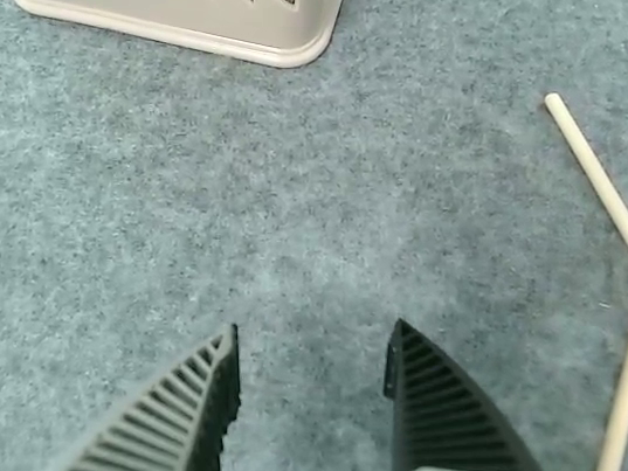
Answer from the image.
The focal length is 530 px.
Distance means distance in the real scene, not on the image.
1. How far would I have to move to get from the spot at 136,355 to the spot at 594,378 in a straight line? Tell me briefly.
Estimated: 15.5 cm.
2. Tell me the distance between the camera and the spot at 136,355. Tell me briefly.
Around 18.0 cm.
3. Give the 3D distance separating the spot at 618,89 and the spot at 27,431. Tell me briefly.
Roughly 25.9 cm in a straight line.
4. Out of the spot at 594,378 and the spot at 618,89, which one is the farther away? Tell me briefly.
Looks like the spot at 618,89.
